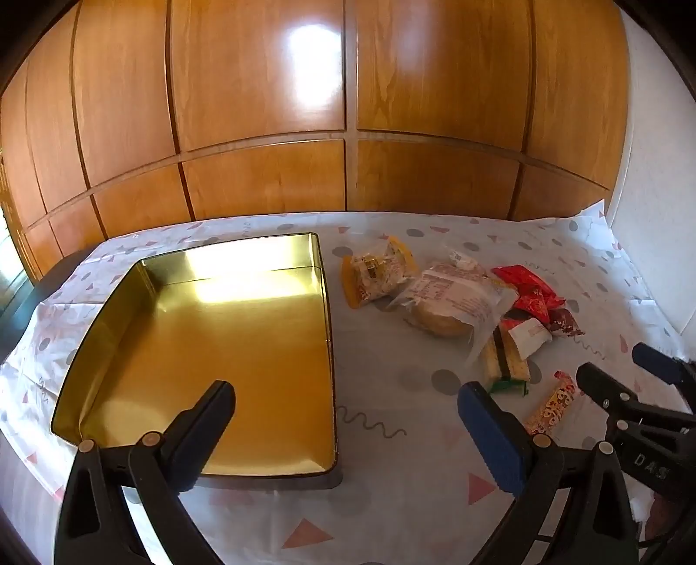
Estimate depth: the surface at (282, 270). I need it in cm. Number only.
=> 34
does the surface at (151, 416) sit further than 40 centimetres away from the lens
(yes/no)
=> No.
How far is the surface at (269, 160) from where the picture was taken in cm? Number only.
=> 47
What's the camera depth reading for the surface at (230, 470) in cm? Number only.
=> 16
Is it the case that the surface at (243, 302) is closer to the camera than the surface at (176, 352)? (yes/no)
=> No.
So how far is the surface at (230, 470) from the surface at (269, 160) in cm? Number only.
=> 52
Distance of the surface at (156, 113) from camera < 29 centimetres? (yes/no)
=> No.
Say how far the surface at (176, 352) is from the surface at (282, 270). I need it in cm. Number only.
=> 17
